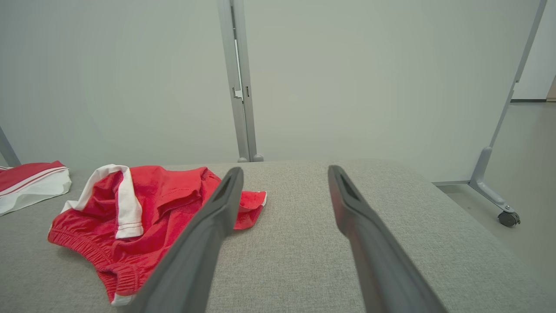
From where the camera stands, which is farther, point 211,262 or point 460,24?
point 460,24

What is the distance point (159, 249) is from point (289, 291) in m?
0.159

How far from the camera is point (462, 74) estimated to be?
0.704m

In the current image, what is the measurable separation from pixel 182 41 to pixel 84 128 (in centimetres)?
49.9

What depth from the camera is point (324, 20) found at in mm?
633

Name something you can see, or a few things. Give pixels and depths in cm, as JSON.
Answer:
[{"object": "wheeled frame leg", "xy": [495, 196], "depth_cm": 79.5}, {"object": "shorts", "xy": [139, 208], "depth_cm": 26.9}]

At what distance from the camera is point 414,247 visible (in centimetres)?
26.2

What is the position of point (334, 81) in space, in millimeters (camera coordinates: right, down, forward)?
(188, -250, 708)

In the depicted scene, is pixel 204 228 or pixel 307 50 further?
pixel 307 50

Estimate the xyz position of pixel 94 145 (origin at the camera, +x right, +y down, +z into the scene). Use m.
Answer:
(-0.699, -0.040, 0.780)

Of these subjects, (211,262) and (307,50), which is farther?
(307,50)

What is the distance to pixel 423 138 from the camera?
802mm

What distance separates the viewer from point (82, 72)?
2.204ft

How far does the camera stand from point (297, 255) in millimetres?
253

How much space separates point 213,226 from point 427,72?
2.863 ft

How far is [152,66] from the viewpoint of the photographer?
669 millimetres

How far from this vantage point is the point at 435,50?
2.202 feet

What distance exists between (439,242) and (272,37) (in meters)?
0.653
